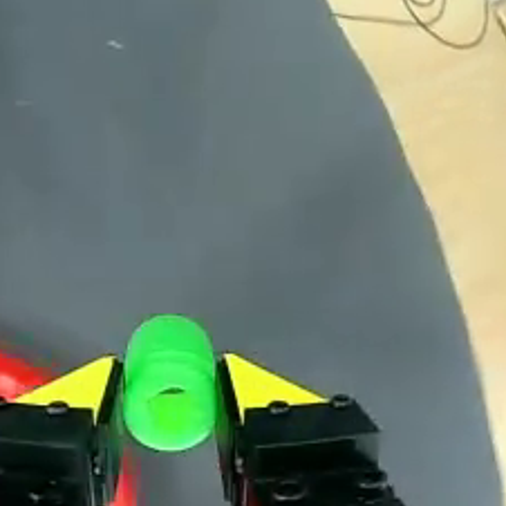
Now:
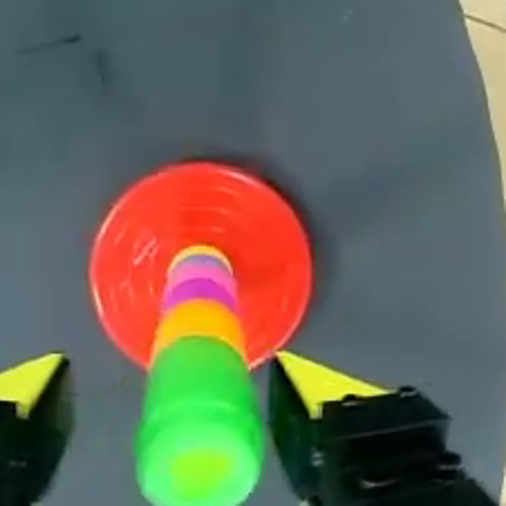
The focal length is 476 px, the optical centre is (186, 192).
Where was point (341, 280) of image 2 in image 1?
[183, 472]
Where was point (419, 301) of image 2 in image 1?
hidden
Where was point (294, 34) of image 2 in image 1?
[26, 95]
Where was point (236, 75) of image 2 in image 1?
out of view
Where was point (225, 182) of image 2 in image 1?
out of view
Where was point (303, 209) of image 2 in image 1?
hidden
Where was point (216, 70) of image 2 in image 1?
out of view
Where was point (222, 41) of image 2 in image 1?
out of view
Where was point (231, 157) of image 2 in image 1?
out of view
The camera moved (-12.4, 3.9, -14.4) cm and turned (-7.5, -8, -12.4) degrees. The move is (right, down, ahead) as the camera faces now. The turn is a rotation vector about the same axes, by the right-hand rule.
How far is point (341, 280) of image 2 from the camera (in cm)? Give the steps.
In image 1: (183, 472)
Lens distortion: too large to triangulate
Estimated depth ≈ 36.6 cm
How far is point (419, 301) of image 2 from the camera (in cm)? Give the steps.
In image 1: hidden, so can't triangulate
Estimated depth ≈ 35.9 cm
